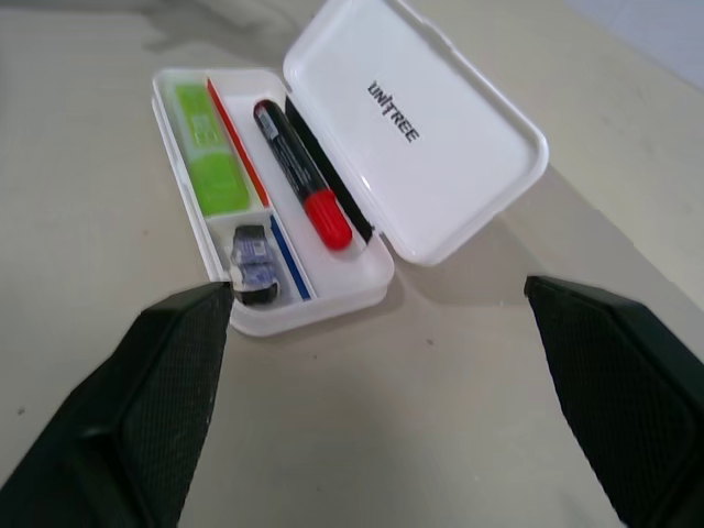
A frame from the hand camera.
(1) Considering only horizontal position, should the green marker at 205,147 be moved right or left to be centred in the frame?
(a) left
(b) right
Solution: (b)
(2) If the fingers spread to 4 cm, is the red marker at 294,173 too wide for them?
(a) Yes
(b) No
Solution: (b)
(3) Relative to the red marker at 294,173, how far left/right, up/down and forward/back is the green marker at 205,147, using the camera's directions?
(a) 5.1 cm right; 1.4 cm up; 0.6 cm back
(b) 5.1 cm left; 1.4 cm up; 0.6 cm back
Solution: (b)
